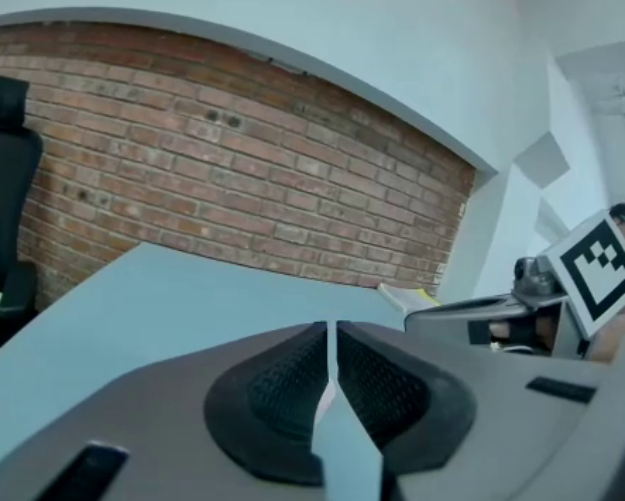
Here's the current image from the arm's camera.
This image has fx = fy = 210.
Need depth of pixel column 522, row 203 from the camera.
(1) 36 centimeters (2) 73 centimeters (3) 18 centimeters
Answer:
(2)
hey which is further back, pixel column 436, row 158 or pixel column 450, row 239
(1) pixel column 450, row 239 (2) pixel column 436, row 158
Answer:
(1)
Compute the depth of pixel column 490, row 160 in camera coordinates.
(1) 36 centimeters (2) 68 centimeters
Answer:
(2)
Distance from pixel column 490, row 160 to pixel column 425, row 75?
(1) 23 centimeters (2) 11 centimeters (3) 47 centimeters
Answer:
(3)
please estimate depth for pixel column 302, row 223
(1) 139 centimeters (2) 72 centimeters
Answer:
(2)
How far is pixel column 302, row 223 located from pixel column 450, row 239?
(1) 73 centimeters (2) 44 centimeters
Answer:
(1)
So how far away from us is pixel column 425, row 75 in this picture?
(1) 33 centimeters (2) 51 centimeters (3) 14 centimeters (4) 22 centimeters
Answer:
(2)
